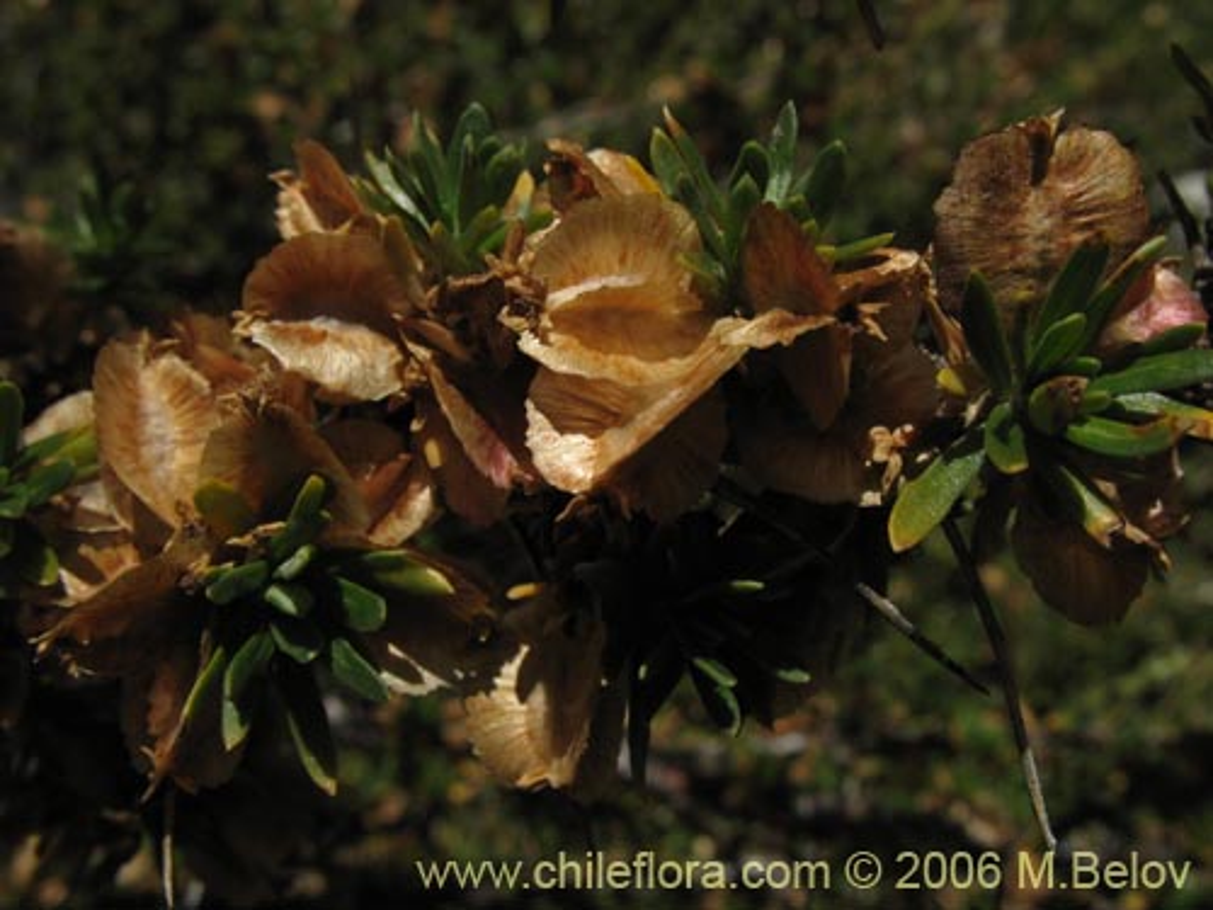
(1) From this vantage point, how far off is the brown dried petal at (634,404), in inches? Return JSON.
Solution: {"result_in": 5.9}
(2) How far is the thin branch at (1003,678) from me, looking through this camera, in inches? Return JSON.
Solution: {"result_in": 5.9}
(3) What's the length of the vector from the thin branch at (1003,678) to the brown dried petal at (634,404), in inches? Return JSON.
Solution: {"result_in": 1.4}
